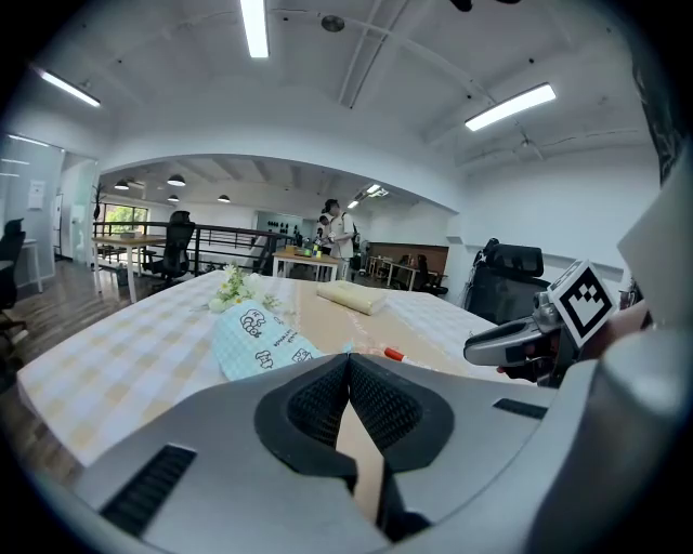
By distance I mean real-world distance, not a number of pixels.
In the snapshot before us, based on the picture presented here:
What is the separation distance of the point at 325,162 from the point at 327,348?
2938mm

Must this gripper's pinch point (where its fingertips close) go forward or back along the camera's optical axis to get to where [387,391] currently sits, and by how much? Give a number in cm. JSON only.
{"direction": "back", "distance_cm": 4.3}

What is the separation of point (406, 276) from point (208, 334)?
458.3cm

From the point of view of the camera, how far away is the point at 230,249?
3.901 m

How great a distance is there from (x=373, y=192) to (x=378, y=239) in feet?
5.597

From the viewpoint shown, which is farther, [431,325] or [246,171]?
[246,171]

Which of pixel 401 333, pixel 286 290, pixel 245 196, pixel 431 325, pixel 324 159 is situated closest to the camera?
pixel 401 333

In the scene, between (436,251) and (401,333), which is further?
(436,251)

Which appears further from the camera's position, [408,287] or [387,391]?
[408,287]

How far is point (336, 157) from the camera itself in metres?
2.415

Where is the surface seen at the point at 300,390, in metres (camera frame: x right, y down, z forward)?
(-0.020, 0.050, 0.062)

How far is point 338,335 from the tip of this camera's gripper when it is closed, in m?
0.261

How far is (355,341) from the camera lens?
1.127ft

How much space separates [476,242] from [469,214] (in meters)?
0.713

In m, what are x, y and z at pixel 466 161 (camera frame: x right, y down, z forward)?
(2.615, -2.500, 2.660)

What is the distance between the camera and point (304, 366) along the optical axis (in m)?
0.087

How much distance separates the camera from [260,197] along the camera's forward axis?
4558mm

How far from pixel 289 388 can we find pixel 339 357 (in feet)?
0.147

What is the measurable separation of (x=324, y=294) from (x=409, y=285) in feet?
12.535

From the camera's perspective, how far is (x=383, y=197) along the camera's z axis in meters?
5.372

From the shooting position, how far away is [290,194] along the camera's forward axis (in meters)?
4.808

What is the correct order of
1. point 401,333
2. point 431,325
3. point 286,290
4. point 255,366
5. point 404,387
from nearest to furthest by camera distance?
point 404,387 < point 255,366 < point 401,333 < point 431,325 < point 286,290

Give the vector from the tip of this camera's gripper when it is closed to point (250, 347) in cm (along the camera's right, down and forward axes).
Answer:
(-13.0, 3.9, 7.3)

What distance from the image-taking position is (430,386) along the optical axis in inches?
2.36

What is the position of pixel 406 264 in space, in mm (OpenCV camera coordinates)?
(1720, -329, 4494)

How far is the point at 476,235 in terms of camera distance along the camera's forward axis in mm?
2840

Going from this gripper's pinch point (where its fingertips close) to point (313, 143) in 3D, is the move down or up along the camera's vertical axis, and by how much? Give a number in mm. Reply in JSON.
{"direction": "up", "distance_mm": 2275}
